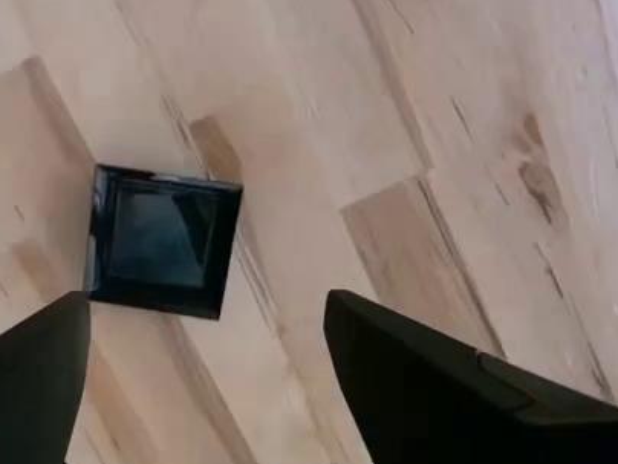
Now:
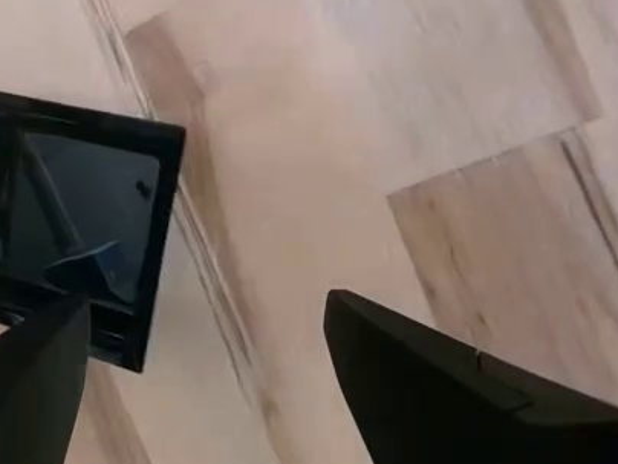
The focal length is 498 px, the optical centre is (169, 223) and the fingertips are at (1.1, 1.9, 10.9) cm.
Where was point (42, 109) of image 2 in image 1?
[149, 177]
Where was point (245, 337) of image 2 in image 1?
[266, 291]
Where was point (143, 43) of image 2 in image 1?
[200, 129]
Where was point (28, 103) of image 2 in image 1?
[140, 174]
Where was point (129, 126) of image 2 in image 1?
[207, 183]
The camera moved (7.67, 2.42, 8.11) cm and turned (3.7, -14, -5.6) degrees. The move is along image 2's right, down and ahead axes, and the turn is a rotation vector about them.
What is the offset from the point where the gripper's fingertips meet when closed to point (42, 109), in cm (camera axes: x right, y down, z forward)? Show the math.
In image 1: (149, 177)
Lens distortion: small
With the camera's turn undone = (149, 177) rotated by (-3.7, 14, 5.6) degrees = (275, 213)
Shift in x = 275 - 42 = 233 px
Pixels from centre = 275 - 169 = 106 px
Depth = (focal length * move right - pixels from centre * move ahead) / shift = (498 * 7.67 - 106 * 8.11) / 233 = (3819.66 - 859.66) / 233 = 2960 / 233 = 12.7 cm
Right of the camera = (x - centre x) * depth / focal length = (42 - 169) * 12.7 / 498 = -3.2 cm
Down from the camera = (y - centre y) * depth / focal length = (109 - 223) * 12.7 / 498 = -2.9 cm
Offset = (right, down, depth) - fingertips = (-3.2, -2.9, 12.7) - (1.1, 1.9, 10.9) = (-4.3, -4.8, 1.8) cm
Between the fingers? no
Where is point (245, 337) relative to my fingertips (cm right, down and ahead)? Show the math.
In image 1: (266, 291)
Lens distortion: small
With the camera's turn undone = (266, 291) rotated by (-3.7, 14, 5.6) degrees = (394, 348)
Shift in x = 394 - 245 = 149 px
Pixels from centre = 394 - 169 = 225 px
Depth = (focal length * move right - pixels from centre * move ahead) / shift = (498 * 7.67 - 225 * 8.11) / 149 = (3819.66 - 1824.75) / 149 = 1994.91 / 149 = 13.4 cm
Right of the camera = (x - centre x) * depth / focal length = (245 - 169) * 13.4 / 498 = 2.0 cm
Down from the camera = (y - centre y) * depth / focal length = (337 - 223) * 13.4 / 498 = 3.1 cm
Offset = (right, down, depth) - fingertips = (2.0, 3.1, 13.4) - (1.1, 1.9, 10.9) = (0.9, 1.2, 2.5) cm
Between the fingers? no
